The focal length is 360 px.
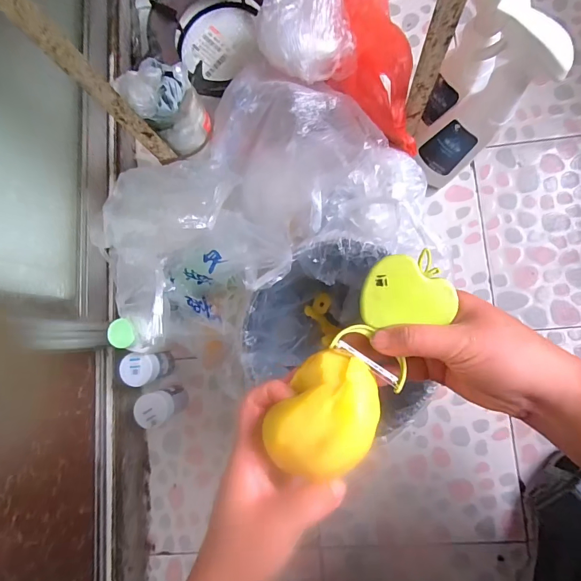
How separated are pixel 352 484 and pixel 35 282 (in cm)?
53.0

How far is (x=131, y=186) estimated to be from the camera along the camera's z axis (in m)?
0.477

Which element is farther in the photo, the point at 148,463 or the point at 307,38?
the point at 148,463

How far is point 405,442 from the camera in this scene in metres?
0.573

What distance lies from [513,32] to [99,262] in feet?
1.977

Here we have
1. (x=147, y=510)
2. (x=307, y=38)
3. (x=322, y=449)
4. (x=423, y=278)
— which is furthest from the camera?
(x=147, y=510)

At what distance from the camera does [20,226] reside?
0.445 metres

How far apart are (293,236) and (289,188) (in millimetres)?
67

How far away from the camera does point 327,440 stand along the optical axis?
207 millimetres

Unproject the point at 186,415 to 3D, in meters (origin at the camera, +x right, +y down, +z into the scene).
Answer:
(-0.178, 0.214, 0.620)

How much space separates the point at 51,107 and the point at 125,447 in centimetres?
51.4

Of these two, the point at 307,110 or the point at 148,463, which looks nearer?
the point at 307,110

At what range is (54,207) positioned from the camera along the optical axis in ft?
1.625

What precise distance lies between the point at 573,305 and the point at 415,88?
0.421 m

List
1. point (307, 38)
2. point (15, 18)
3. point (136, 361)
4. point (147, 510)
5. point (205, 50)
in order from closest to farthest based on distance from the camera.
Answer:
1. point (15, 18)
2. point (307, 38)
3. point (136, 361)
4. point (147, 510)
5. point (205, 50)

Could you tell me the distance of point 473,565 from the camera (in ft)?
1.815

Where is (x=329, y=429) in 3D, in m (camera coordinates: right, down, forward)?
(0.022, 0.079, 0.207)

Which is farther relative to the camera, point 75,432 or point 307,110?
point 75,432

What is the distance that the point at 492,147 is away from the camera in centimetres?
63.8

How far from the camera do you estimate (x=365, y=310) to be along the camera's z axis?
25.0 centimetres

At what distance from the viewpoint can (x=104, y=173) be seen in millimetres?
615

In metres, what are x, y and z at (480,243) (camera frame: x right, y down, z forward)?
(0.317, -0.079, 0.606)

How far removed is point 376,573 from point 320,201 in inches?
22.10
